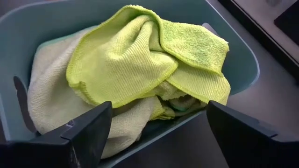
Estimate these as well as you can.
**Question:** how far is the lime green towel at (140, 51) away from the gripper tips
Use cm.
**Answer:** Estimated at 5.9 cm.

